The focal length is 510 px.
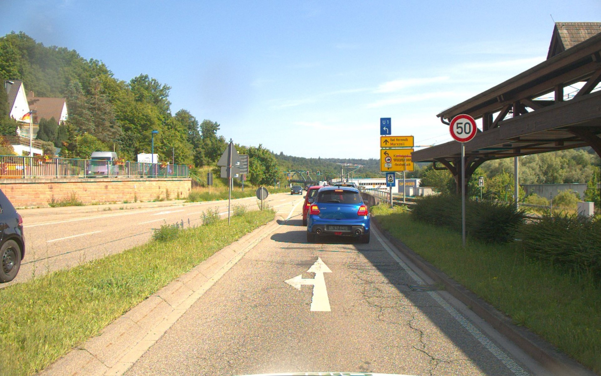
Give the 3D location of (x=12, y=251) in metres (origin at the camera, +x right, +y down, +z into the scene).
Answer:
(-4.45, 0.96, 7.67)

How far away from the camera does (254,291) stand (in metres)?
7.11

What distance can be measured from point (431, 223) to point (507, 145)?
10.8 ft

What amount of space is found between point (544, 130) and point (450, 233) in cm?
350

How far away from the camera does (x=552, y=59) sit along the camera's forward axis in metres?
12.1

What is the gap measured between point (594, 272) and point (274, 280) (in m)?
4.77

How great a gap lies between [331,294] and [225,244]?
4667mm

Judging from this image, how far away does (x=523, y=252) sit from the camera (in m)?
9.82

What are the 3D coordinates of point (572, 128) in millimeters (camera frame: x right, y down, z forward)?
(5802, -1159, 10959)

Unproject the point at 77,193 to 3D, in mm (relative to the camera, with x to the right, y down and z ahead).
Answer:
(-12367, 417, 27380)

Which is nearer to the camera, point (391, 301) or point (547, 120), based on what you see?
point (391, 301)

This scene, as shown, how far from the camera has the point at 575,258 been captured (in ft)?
26.8

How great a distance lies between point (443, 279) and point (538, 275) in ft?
4.60

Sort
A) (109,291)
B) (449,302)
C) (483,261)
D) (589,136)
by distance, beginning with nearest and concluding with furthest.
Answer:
(109,291)
(449,302)
(483,261)
(589,136)

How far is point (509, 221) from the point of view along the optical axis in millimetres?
12139

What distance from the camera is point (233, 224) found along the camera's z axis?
15.4 meters

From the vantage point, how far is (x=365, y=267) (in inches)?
371

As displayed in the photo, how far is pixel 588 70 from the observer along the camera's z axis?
39.8 feet

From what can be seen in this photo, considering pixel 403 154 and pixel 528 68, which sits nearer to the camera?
pixel 528 68

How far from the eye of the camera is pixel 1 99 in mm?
60273

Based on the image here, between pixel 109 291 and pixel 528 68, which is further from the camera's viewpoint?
pixel 528 68

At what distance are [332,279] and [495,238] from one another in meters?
5.33

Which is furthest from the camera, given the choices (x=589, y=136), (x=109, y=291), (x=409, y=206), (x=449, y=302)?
(x=409, y=206)
